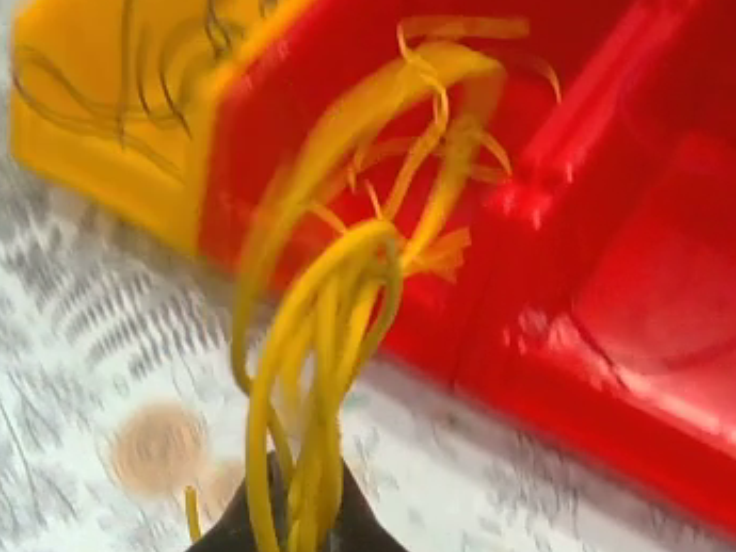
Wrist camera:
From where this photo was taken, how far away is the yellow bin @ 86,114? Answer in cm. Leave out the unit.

39.3

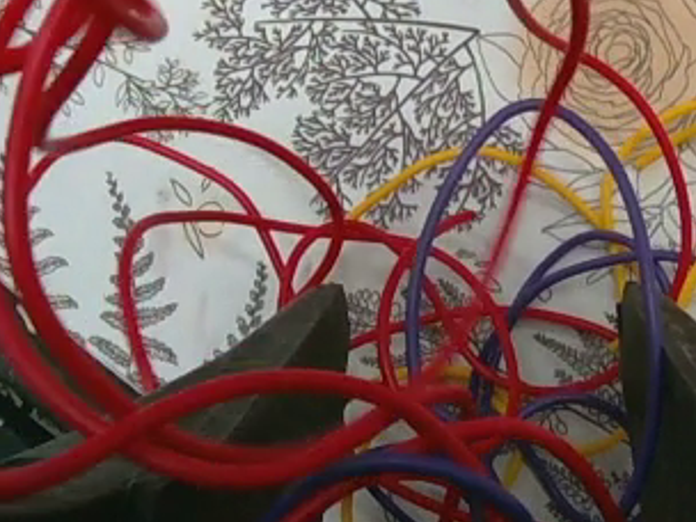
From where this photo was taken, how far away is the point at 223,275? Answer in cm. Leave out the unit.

19.1

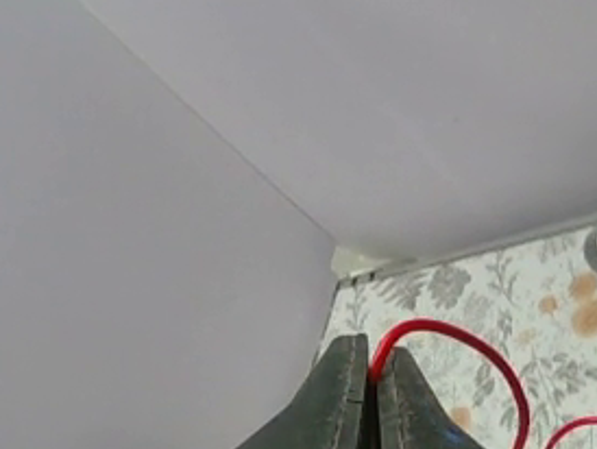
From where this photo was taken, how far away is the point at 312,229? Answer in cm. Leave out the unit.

109.1

